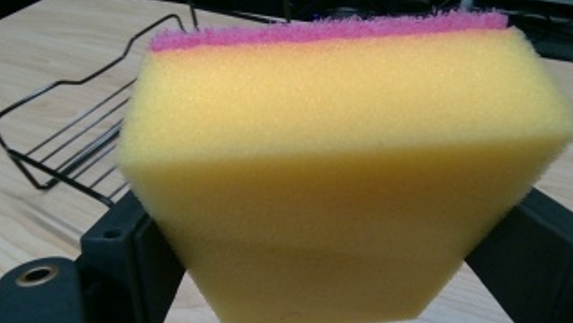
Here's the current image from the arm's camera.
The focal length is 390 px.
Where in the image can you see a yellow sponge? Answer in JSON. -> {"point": [338, 177]}
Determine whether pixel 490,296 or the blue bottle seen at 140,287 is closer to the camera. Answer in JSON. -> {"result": null}
